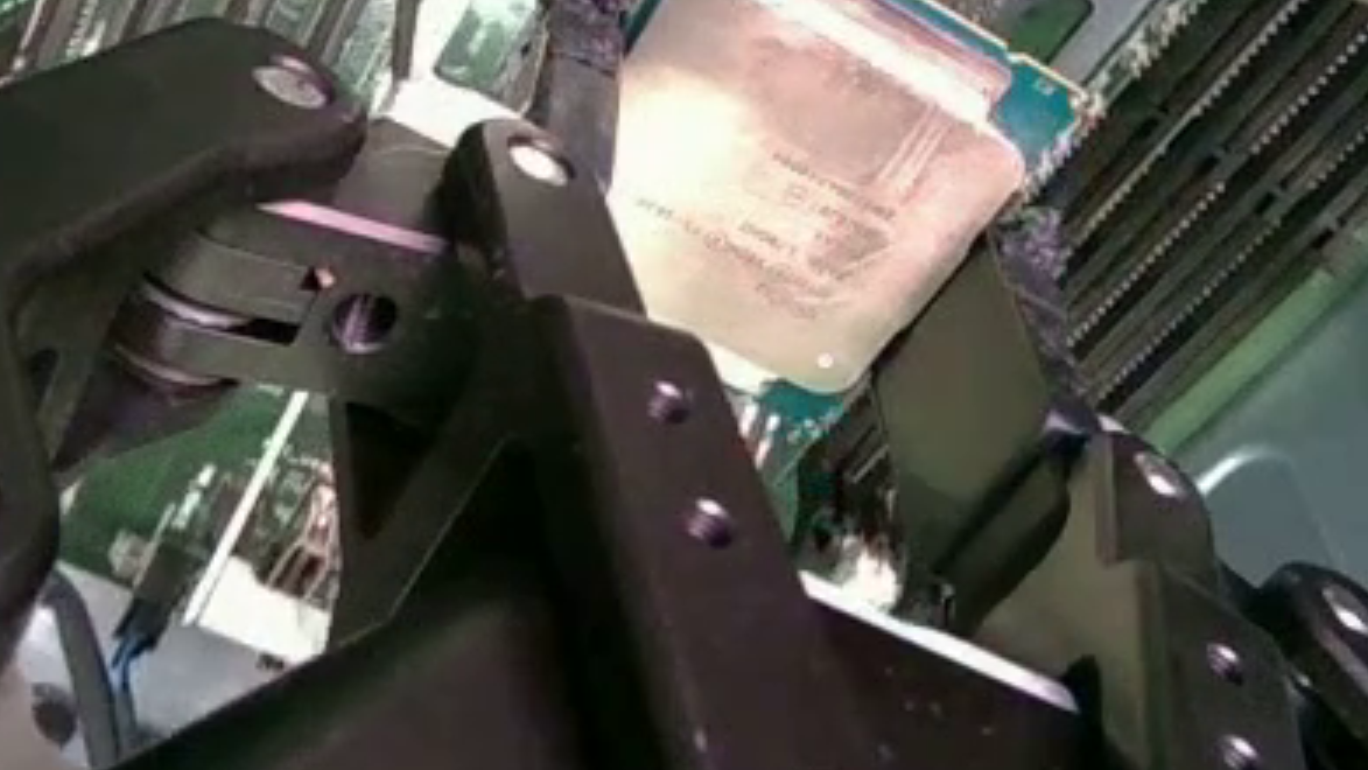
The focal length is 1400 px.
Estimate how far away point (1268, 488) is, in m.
0.19
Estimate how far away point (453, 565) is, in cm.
9.1
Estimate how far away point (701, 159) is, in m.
0.14
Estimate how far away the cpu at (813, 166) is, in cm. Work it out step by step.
Actual size ≈ 4.2 cm
Endpoints: (623, 57), (959, 251)
Size in pixels = √((959 - 623)² + (251 - 57)²) = 388 px
Depth = focal length · actual size / size in pixels = 1400 · 4.2 / 388 = 15.2 cm
